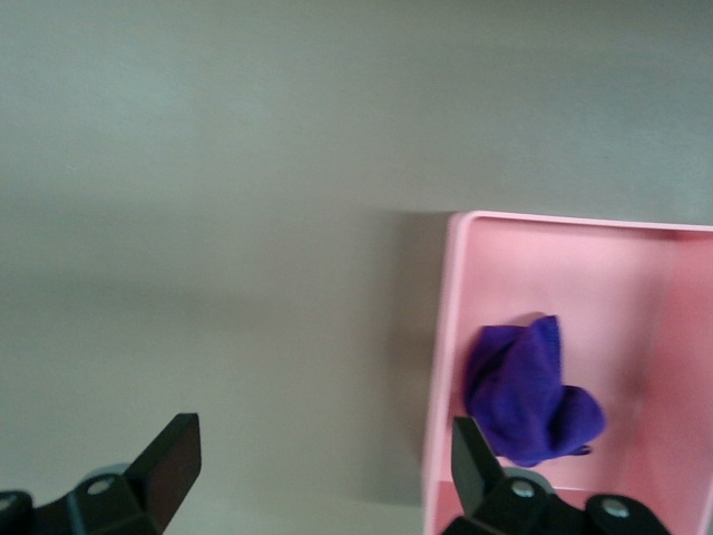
Is the gripper going to be short of the purple cloth near 533,418 even after moving 80 mm in the direction it points? Write 1 for yes and 0 for no. 1
Tell me how to nudge the arm so it's aiming right at the pink bin near 627,287. 281 mm to the right and 11 mm up, then it's aligned.
To grab the purple cloth near 533,418, do I steer left or right? Right.
